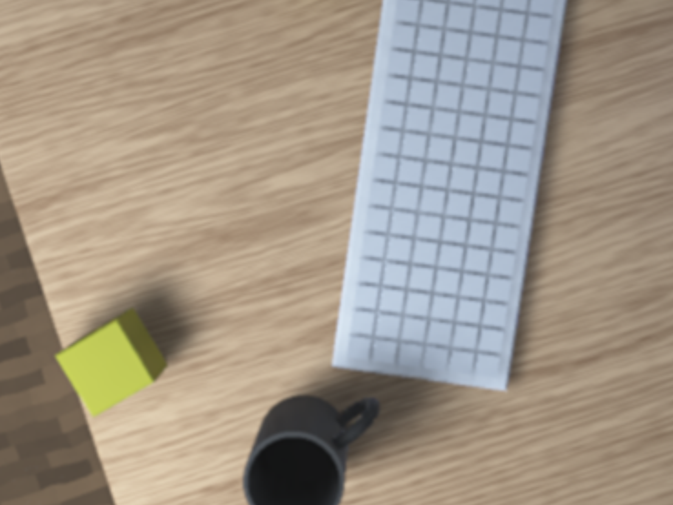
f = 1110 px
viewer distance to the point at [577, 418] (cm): 83.2
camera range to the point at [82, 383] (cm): 78.9
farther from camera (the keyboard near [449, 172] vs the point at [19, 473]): point at [19, 473]
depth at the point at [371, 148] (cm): 79.9
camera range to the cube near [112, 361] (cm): 78.7
